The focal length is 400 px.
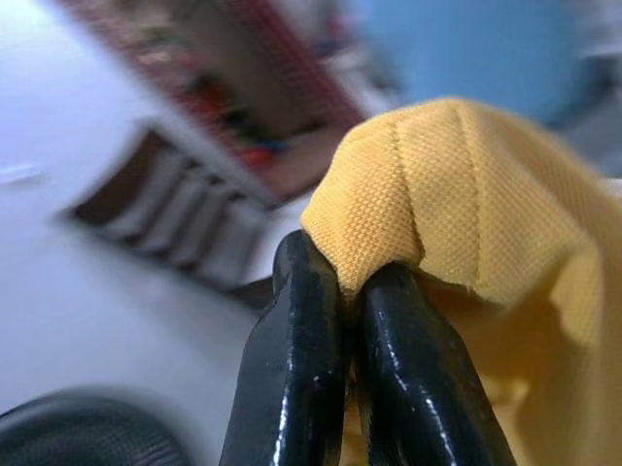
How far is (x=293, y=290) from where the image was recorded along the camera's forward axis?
2.65 inches

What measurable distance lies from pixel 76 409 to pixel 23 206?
0.640 meters

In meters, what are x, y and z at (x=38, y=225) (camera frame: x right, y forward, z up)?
(-0.583, 0.834, 0.017)

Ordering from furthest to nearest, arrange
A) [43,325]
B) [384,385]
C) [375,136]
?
[43,325]
[375,136]
[384,385]

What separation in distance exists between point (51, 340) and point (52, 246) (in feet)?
0.643

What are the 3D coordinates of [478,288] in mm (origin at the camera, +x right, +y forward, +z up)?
(33, 78, -11)

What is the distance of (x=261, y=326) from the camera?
0.067 meters

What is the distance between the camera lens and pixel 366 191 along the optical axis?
75 mm

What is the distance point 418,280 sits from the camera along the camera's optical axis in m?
0.079

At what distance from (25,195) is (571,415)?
1006 mm

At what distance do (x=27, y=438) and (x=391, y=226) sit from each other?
44.2cm

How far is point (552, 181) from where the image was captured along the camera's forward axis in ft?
0.281

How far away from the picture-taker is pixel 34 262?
0.813 metres

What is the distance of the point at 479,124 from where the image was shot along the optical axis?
78 mm

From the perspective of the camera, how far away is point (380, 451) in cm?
6.2

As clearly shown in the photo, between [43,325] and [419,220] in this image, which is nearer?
[419,220]

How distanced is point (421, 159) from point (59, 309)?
3.088 ft

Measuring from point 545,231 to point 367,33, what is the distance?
84.1cm

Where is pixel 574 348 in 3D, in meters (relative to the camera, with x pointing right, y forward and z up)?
(0.055, 0.083, -0.024)

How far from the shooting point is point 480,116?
80mm

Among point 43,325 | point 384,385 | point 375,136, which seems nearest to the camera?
point 384,385

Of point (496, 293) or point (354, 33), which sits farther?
point (354, 33)

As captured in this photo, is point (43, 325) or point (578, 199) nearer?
point (578, 199)
